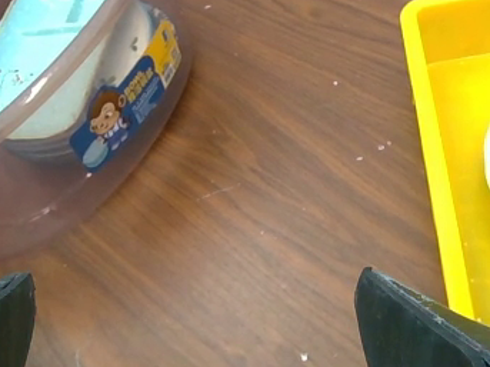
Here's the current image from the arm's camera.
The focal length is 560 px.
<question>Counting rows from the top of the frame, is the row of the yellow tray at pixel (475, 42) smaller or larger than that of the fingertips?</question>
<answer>The row number is smaller for the yellow tray at pixel (475, 42).</answer>
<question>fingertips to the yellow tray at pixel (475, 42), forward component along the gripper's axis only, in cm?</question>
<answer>About 30.9 centimeters, forward only.</answer>
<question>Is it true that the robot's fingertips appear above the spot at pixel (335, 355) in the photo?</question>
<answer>Yes.</answer>
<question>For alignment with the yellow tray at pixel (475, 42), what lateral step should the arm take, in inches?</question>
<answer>About 8.7 inches to the right, I think.</answer>
